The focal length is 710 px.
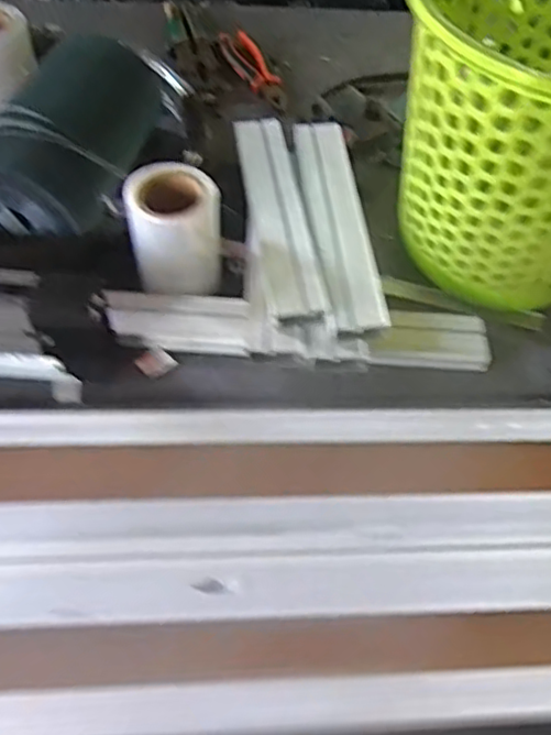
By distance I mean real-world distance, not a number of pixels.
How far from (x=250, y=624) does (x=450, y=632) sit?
129mm

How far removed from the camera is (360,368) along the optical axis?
56.4 cm

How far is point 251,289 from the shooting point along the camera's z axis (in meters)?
0.599

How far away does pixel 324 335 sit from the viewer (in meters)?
0.553

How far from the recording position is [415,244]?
620 mm

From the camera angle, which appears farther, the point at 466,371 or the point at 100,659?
the point at 466,371

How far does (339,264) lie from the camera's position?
0.587 metres

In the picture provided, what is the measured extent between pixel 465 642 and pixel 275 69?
66.6 cm

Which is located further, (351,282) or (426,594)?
(351,282)

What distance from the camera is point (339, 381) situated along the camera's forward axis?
1.865ft

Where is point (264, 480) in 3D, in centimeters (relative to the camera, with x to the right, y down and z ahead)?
(-0.7, 8.4, 53.2)

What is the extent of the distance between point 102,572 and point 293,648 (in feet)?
0.427

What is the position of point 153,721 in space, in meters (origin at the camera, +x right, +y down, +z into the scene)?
(-0.071, 0.206, 0.421)

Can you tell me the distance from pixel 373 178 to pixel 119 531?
0.460m

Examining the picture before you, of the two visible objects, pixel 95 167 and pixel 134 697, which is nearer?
pixel 134 697

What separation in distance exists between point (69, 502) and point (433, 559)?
25.0cm

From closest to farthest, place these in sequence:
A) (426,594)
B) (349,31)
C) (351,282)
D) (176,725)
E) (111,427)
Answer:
(176,725) < (426,594) < (111,427) < (351,282) < (349,31)

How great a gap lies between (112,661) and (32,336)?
0.233 metres

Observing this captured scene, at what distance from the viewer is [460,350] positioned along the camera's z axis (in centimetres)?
58.4

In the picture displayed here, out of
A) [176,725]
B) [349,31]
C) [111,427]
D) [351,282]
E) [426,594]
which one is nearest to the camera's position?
[176,725]

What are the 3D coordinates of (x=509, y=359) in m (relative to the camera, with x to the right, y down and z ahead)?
(0.200, -0.007, 0.595)

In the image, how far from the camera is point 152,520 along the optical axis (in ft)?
1.582

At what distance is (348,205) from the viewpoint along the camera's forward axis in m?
0.643
